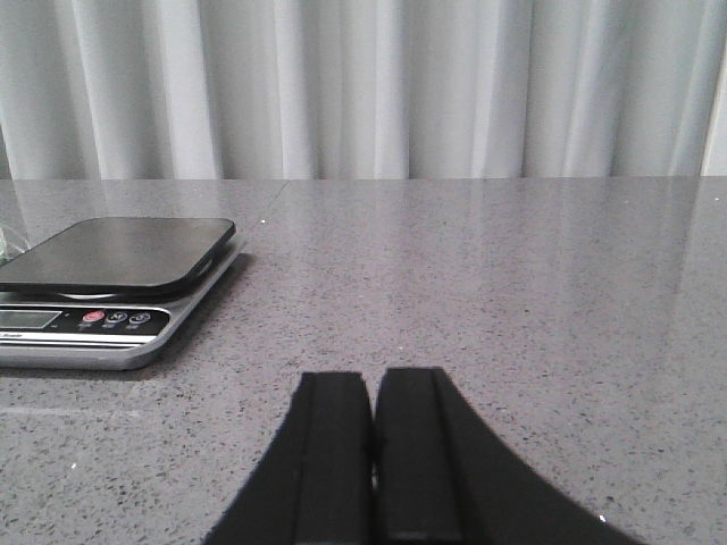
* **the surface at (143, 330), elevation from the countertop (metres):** 0.022
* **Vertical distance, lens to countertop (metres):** 0.175
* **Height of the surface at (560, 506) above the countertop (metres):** 0.120
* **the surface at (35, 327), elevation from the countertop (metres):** 0.022
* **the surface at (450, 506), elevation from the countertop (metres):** 0.116
